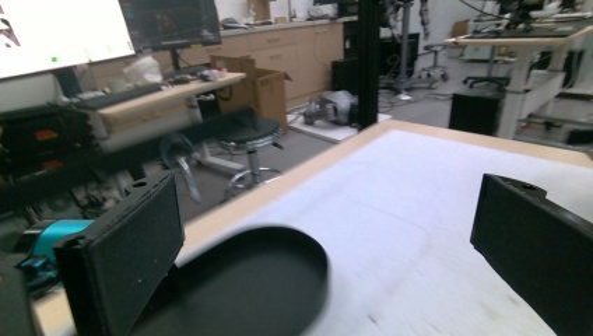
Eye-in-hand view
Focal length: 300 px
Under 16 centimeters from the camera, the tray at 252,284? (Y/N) N
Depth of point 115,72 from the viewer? 173.5 centimeters
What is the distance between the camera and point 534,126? 248.0 centimeters
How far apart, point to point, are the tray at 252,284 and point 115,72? 183.5 centimeters
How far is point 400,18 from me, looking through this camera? 402.3 centimeters
